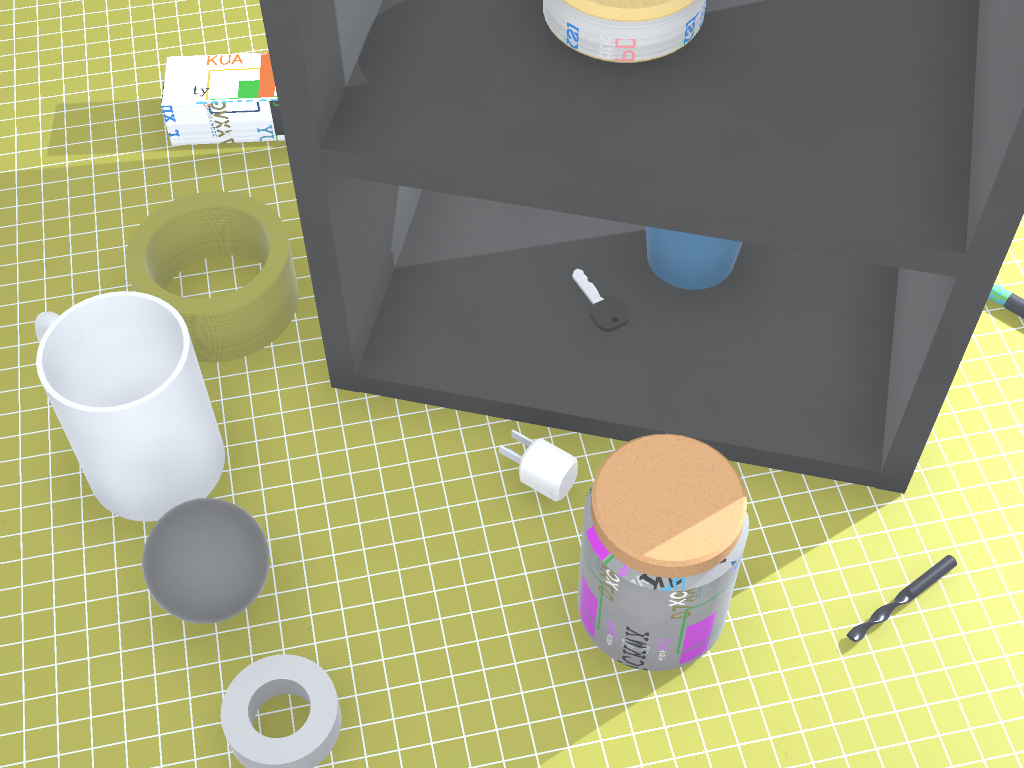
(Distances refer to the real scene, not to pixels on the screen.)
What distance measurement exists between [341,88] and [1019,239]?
47.5cm

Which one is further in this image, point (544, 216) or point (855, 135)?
point (544, 216)

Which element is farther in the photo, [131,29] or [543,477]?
[131,29]

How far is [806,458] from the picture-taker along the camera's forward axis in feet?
2.655

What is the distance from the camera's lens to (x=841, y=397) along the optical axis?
83.4cm

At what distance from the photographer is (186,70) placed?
38.14 inches

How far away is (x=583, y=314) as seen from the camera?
34.28 inches

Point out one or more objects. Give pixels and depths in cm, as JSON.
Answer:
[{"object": "ball", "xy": [206, 560], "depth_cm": 72.1}]

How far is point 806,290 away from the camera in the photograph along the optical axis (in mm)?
881

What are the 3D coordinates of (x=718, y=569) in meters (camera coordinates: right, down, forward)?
(0.099, 0.089, 0.675)

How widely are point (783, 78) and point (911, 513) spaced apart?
262mm

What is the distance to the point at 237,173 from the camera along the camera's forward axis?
3.167ft

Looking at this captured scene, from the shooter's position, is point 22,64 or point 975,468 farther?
point 22,64

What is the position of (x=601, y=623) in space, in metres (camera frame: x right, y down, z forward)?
(0.046, 0.124, 0.729)

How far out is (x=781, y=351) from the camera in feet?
2.800

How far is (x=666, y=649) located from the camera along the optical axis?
0.724 m

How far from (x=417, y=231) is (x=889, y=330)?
30.2cm

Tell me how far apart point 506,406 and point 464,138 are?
19.5 centimetres
